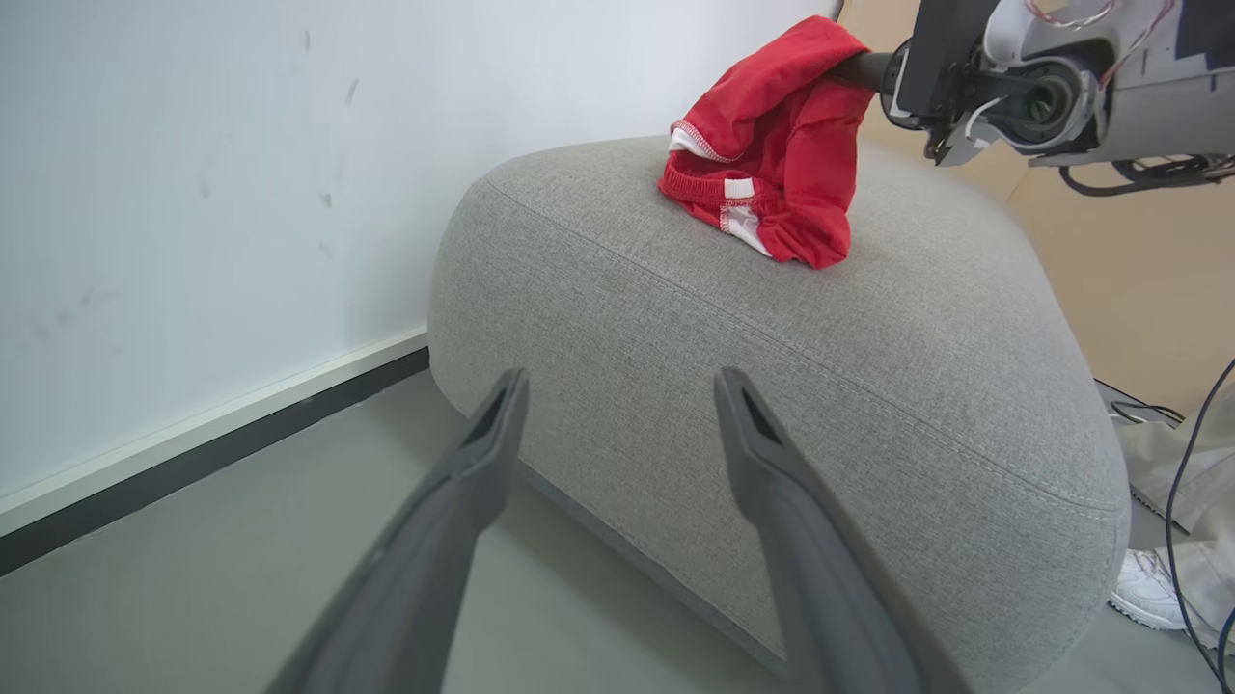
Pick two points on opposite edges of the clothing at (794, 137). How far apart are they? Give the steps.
Real size ≈ 12.8 cm
Endpoints: (685, 116), (856, 150)
Size in pixels = √((856 − 685)² + (150 − 116)²) = 174 px
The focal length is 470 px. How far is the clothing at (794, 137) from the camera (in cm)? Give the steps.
Depth = focal length × real size ÷ size in pixels = 470 × 12.8 ÷ 174 = 34.6 cm
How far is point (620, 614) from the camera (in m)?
0.447
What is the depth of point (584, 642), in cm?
41.9
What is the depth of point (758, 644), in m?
0.367
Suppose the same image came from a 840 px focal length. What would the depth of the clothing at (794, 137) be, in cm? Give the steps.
Depth = focal length × real size ÷ size in pixels = 840 × 12.8 ÷ 174 = 61.8 cm
